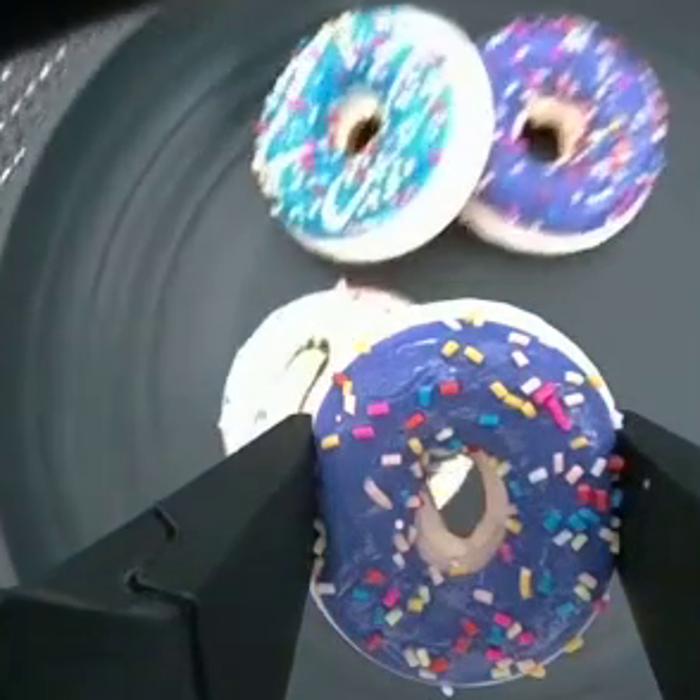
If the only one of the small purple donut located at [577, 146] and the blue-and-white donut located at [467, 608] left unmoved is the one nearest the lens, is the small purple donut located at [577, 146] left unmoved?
no

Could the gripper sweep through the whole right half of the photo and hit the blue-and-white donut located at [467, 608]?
yes

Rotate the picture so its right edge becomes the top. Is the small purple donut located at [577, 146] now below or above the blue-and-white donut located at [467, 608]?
above

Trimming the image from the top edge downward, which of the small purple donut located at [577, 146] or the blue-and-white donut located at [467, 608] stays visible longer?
the blue-and-white donut

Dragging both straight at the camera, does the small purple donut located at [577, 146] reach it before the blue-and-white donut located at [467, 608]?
no

